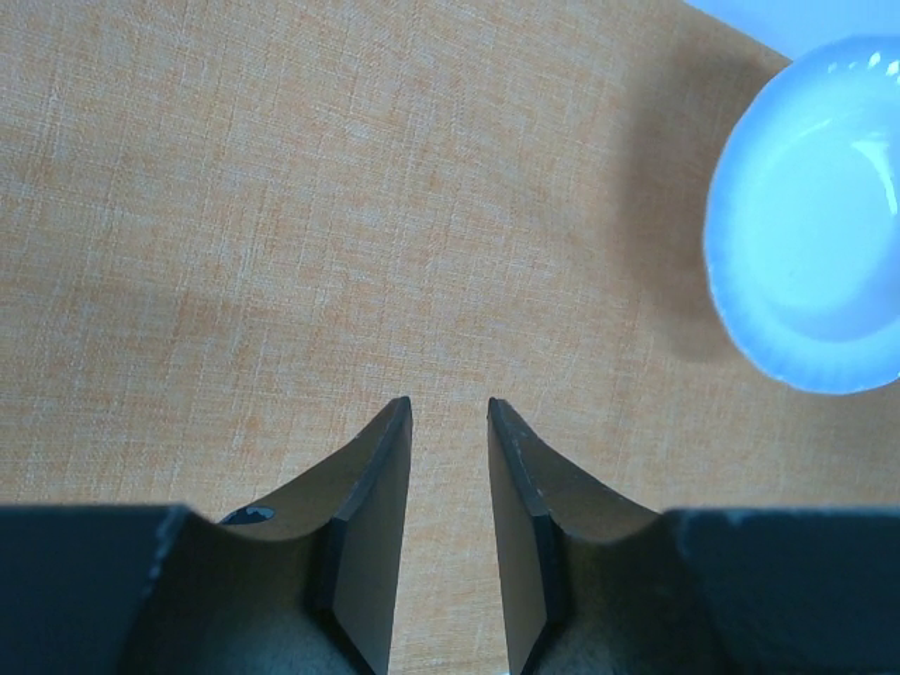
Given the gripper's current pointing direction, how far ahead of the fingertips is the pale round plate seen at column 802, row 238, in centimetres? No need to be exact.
Still 20 cm.
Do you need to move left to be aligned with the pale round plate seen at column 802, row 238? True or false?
false
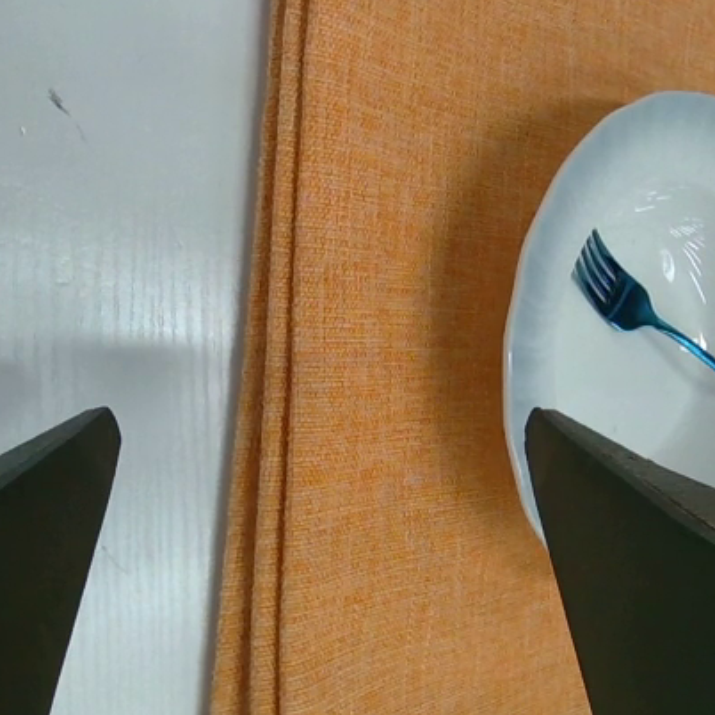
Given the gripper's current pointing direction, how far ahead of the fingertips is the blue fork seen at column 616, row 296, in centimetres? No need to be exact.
Still 12 cm.
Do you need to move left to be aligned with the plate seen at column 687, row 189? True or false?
false
